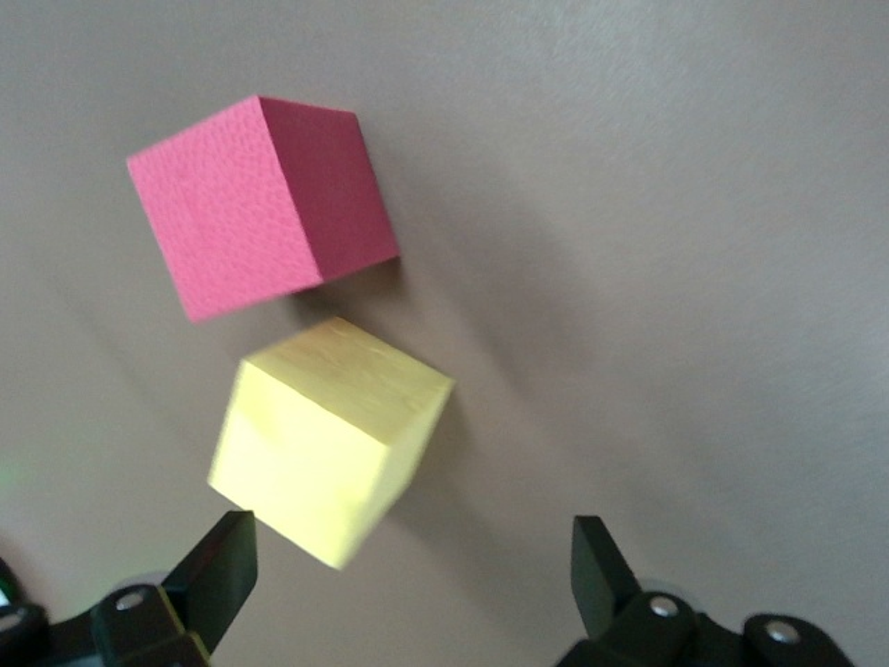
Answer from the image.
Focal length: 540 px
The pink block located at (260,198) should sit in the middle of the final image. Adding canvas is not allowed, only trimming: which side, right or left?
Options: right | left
right
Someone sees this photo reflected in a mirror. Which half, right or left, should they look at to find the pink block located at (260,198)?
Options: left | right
right
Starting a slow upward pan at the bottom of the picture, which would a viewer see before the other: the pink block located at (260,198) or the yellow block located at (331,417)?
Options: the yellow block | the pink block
the yellow block
